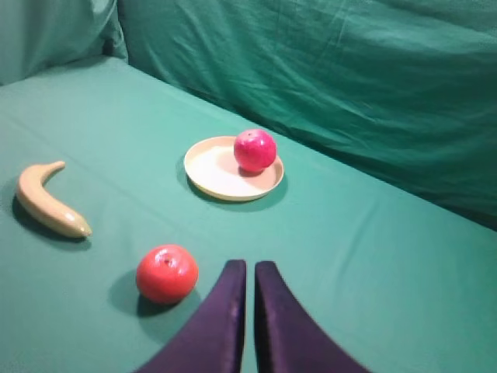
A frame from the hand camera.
Which way along the image's horizontal axis does the banana need to go to meet the apple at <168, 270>? Reply with left or right.
Answer:
right
Tell me whether the banana is left or right of the yellow plate at <211, 165> in the image.
Answer:
left
Would a 0.1 m gap between the fingers be too small for the apple?
Answer:
no
In the camera image, is the yellow plate at <211, 165> up or down from the apple?
Answer:
up
The yellow plate at <211, 165> stays put while the apple is moved to it. Is that move closer to the camera or farther from the camera?
Answer:
farther
